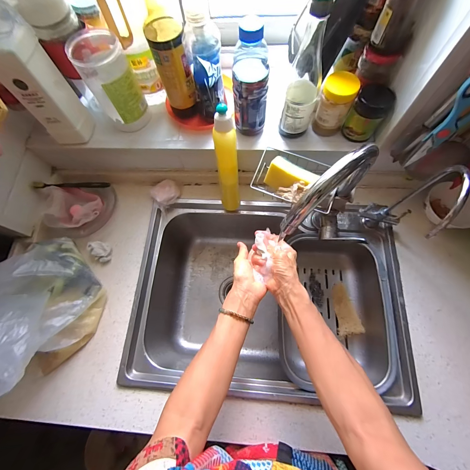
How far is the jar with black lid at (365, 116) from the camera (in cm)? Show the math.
Edge pixels: (385, 85), (353, 142)
Actual size ≈ 13.8 cm
Size in pixels = √((385 - 353)² + (142 - 85)²) = 65 px
Focal length ≈ 240 px
Depth = focal length × actual size / size in pixels = 240 × 13.8 / 65 = 51.0 cm
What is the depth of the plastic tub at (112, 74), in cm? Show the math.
Edge pixels: (81, 30), (145, 126)
Actual size ≈ 25.5 cm
Size in pixels = √((145 - 81)² + (126 - 30)²) = 115 px
Depth = focal length × actual size / size in pixels = 240 × 25.5 / 115 = 53.2 cm
